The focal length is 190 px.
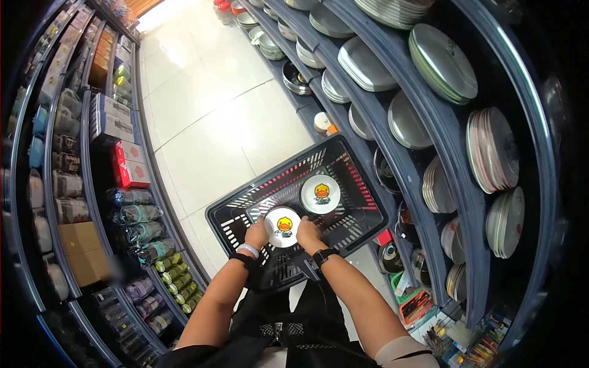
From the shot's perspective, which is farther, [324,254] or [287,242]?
[287,242]

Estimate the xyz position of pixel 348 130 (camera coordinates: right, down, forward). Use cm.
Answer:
(28.0, -18.2, 79.4)

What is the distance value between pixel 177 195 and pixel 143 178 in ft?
0.99

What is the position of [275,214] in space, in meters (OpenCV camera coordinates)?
(-0.035, 0.147, 0.632)

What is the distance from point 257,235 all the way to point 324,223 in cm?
34.4

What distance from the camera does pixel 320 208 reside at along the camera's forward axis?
2.005ft

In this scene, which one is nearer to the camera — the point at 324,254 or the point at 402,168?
the point at 324,254

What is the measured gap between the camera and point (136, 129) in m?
1.13

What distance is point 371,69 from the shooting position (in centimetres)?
52.5

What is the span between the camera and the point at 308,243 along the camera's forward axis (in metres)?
0.48

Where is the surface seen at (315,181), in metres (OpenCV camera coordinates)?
(0.101, 0.033, 0.636)

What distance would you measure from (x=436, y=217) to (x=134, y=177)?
5.216 feet

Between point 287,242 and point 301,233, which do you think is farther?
point 287,242

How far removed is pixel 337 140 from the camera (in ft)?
1.73

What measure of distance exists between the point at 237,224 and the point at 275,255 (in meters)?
0.22

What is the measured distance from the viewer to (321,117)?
39.81 inches

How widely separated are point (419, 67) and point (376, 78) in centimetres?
26.2

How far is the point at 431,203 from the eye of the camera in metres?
0.45

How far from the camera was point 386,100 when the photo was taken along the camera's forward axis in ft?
1.75

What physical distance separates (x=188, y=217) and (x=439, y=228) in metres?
1.46

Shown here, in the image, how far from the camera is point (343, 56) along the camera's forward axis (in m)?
0.50
